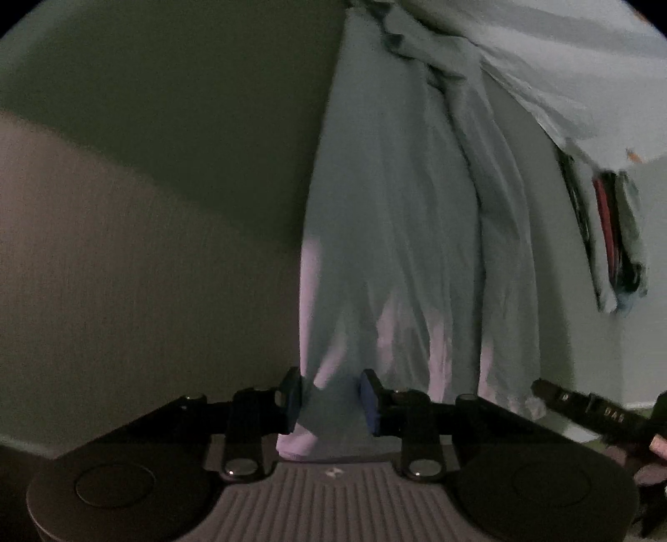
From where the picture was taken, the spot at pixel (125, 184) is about 14.3 cm away.
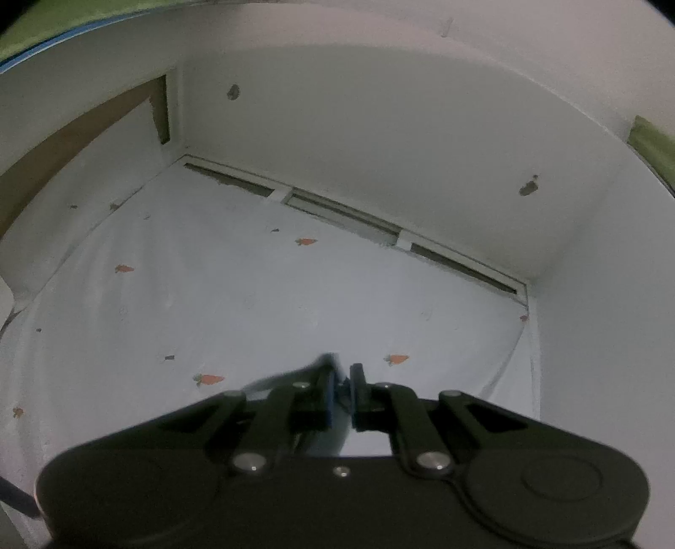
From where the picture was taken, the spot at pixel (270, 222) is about 103.7 cm away.
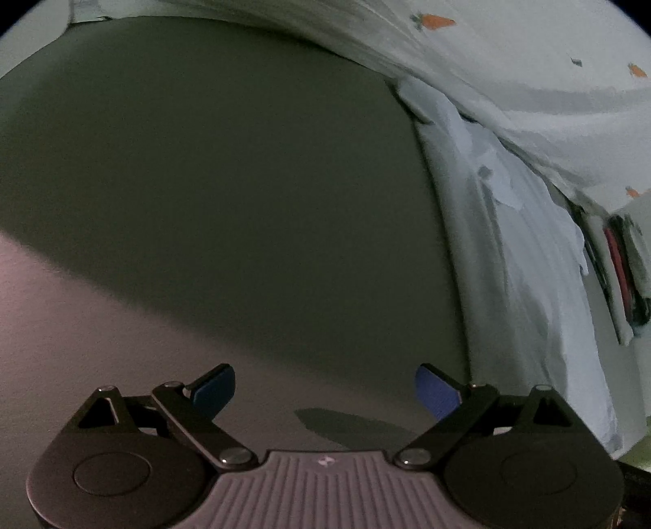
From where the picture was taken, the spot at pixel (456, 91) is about 45.4 cm away.
